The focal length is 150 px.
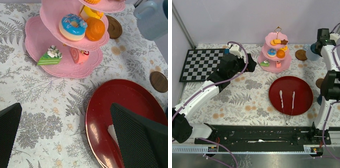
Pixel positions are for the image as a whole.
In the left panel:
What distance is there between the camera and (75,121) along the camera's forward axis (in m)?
0.416

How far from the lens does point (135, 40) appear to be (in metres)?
0.661

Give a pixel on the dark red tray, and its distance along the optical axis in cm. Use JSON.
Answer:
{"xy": [126, 101], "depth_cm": 51.2}

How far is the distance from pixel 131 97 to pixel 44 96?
0.295 meters

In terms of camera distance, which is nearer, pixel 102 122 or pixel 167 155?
pixel 167 155

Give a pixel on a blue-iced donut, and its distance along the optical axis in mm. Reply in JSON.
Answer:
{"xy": [72, 26], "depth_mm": 370}

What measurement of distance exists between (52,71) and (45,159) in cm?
23.1

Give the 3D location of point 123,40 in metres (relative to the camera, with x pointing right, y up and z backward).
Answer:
(0.157, 0.175, -0.629)

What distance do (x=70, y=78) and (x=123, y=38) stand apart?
31.7 cm

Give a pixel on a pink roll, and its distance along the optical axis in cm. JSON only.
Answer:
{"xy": [79, 56], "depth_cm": 45.2}

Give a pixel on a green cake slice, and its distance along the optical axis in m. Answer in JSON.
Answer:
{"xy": [49, 57], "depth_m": 0.408}

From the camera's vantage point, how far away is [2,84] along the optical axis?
36.8 cm

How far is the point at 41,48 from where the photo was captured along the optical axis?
449 millimetres

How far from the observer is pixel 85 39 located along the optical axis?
1.325 feet

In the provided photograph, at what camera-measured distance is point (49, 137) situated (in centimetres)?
37.1

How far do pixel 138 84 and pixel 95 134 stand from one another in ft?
0.771

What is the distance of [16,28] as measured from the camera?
445 mm

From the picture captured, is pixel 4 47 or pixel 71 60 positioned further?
pixel 71 60

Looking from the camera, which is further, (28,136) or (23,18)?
(23,18)

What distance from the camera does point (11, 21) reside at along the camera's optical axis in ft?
1.465

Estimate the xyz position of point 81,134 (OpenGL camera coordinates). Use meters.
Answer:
(-0.007, -0.137, -0.410)
